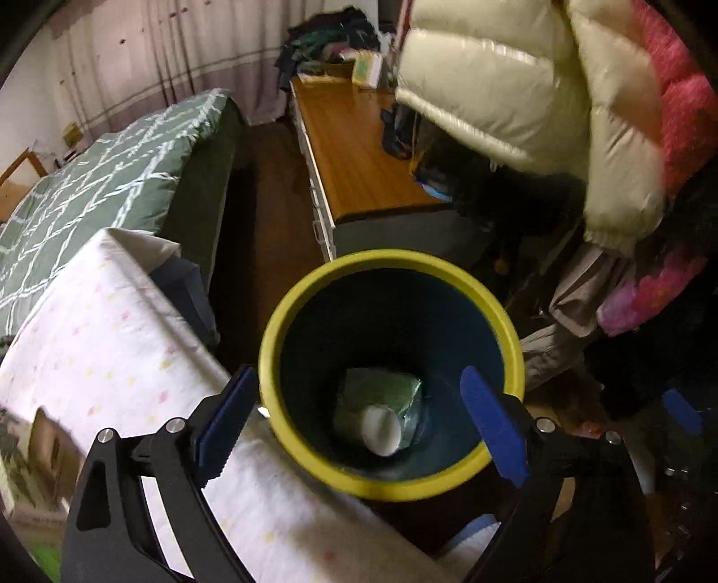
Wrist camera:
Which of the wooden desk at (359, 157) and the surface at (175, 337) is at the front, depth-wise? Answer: the surface at (175, 337)
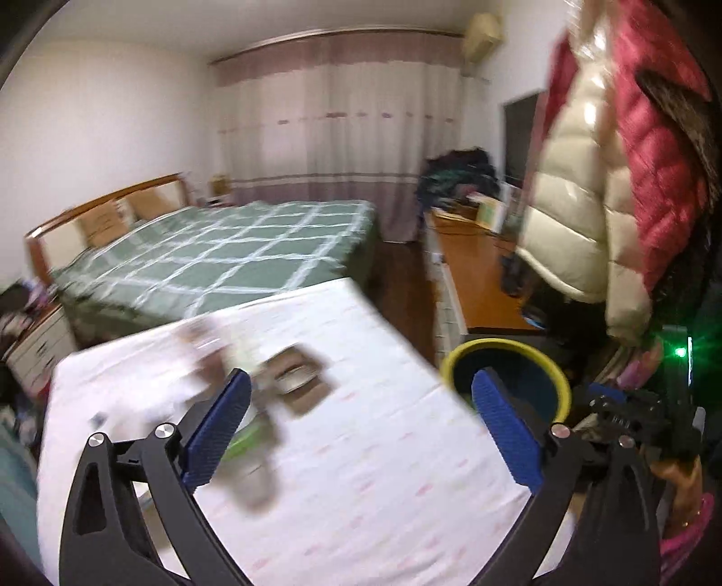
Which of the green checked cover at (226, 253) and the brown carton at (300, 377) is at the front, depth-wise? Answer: the brown carton
